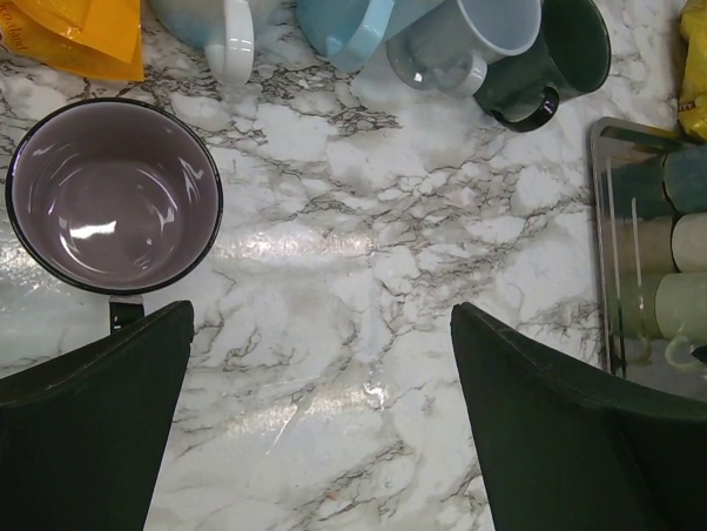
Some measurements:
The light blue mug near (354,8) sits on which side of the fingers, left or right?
From what I can see, right.
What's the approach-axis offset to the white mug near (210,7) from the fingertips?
The white mug near (210,7) is 19.0 centimeters ahead.
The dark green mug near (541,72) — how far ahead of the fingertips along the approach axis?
That'd be 26.5 centimeters.
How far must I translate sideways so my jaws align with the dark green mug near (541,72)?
Probably 16.8 centimeters to the right.
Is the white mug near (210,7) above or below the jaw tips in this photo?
In the photo, the white mug near (210,7) is above the jaw tips.
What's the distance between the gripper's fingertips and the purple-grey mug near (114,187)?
About 19.1 centimeters straight-line.
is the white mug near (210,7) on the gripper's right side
No
